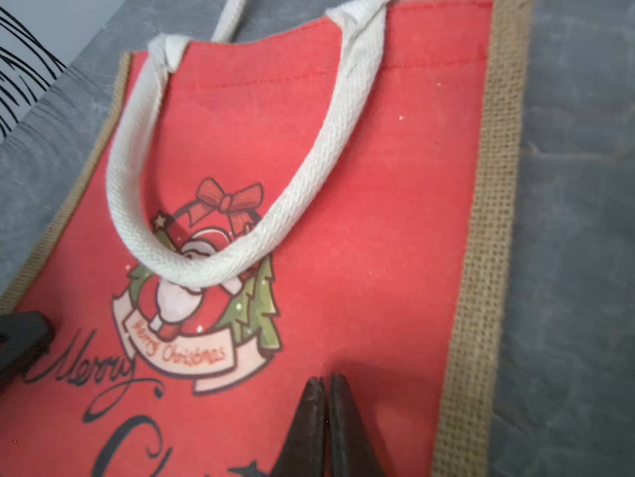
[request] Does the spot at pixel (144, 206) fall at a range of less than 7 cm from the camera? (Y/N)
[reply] N
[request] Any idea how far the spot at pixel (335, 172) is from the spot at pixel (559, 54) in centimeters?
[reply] approximately 11.6 cm
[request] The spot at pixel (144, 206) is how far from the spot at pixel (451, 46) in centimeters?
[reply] approximately 17.1 cm
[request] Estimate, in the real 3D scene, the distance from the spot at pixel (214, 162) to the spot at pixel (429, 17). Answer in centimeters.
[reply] approximately 12.1 cm
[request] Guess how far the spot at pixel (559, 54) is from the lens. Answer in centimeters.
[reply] approximately 11.8 cm
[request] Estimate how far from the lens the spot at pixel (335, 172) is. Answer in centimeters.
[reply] approximately 11.5 cm
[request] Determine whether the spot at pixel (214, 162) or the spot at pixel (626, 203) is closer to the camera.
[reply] the spot at pixel (626, 203)
